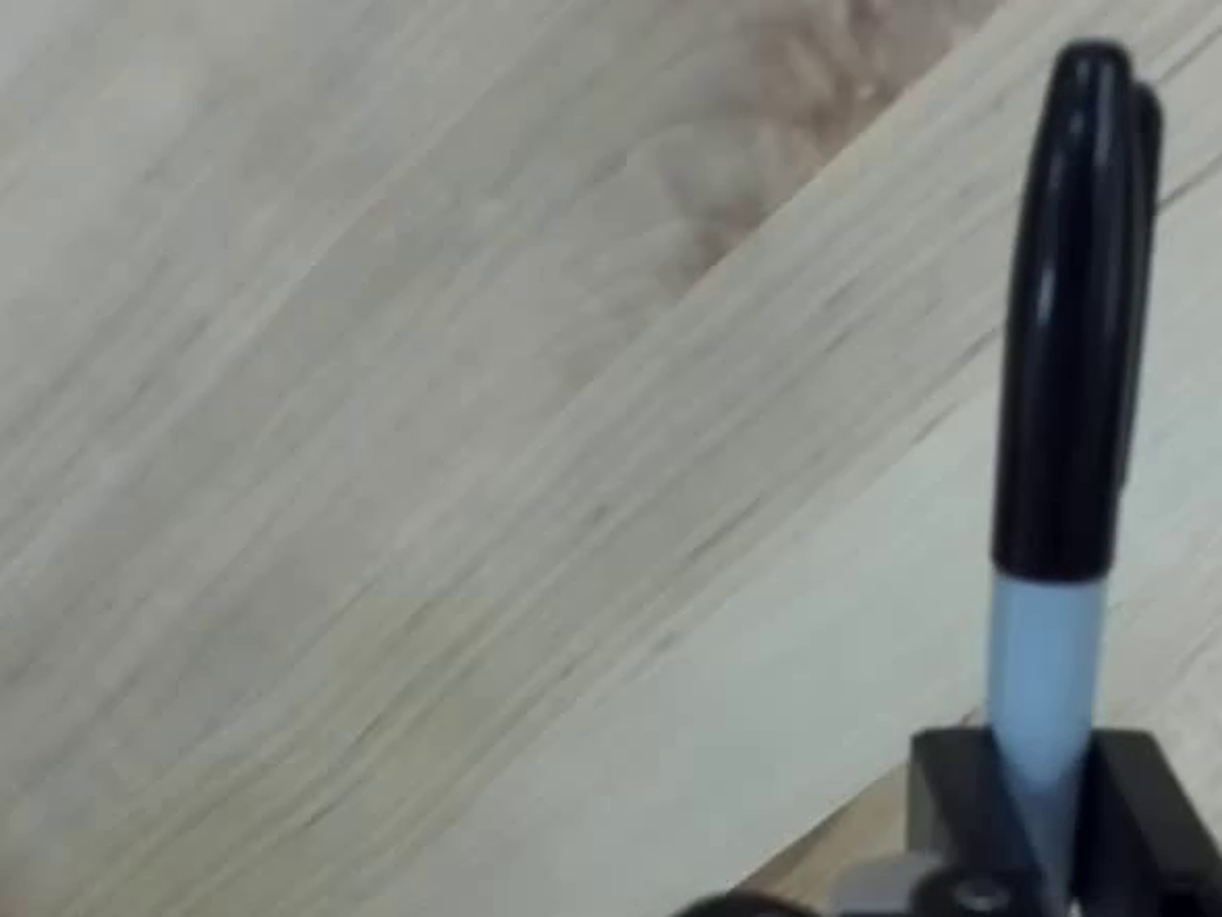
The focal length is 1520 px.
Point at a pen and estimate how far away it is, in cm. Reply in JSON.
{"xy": [1086, 216], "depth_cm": 13.2}
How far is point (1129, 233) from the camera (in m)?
0.133
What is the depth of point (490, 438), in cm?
25.7
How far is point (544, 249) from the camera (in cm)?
24.4
